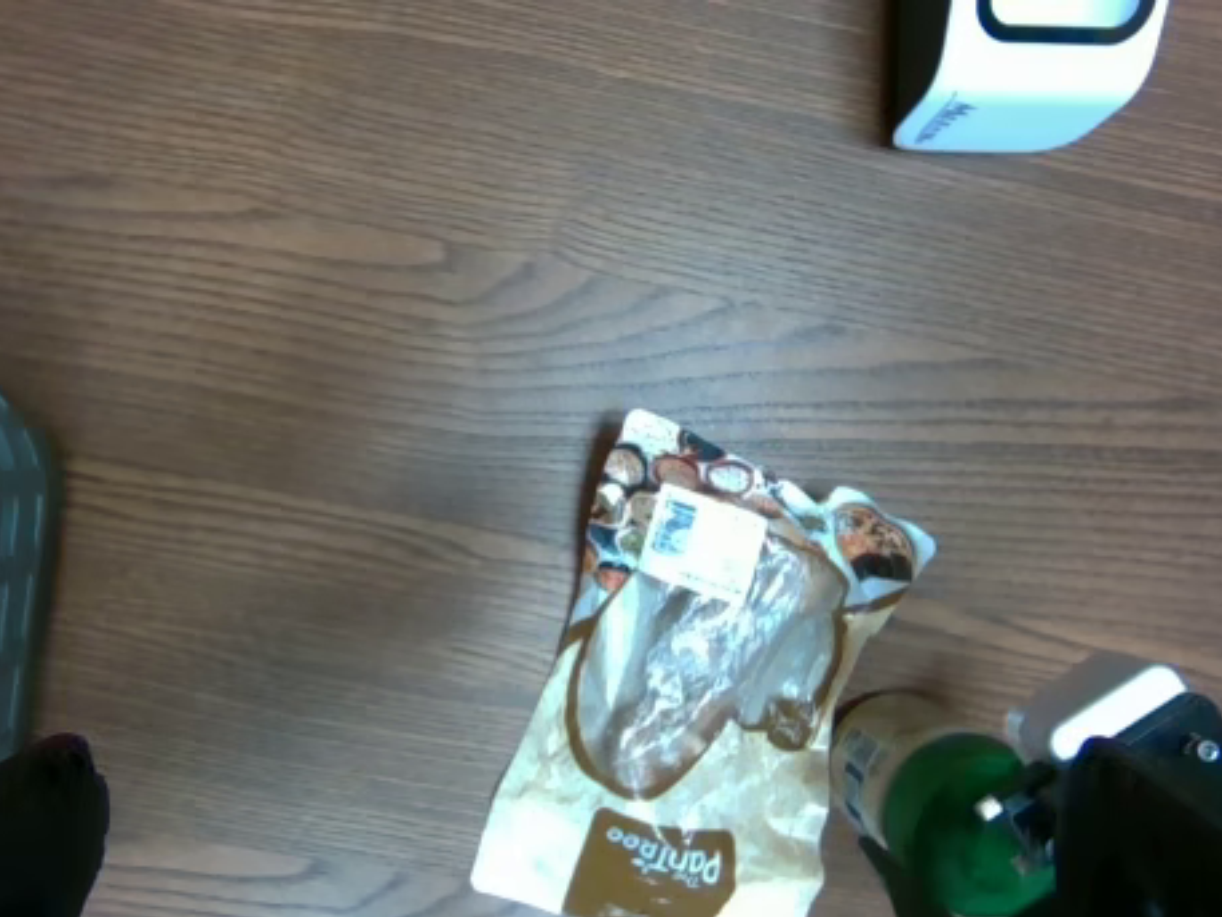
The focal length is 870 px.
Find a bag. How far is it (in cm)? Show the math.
Position in the image: (653, 832)
Edges: (562, 651), (826, 739)
Span in pixels = √((826 - 562)² + (739 - 651)²) = 278 px
Real span ≈ 12.8 cm
Distance = focal length · real span / span in pixels = 870 · 12.8 / 278 = 40.1 cm
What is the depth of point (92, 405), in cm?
37.8
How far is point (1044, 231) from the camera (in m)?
0.408
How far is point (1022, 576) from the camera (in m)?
0.414
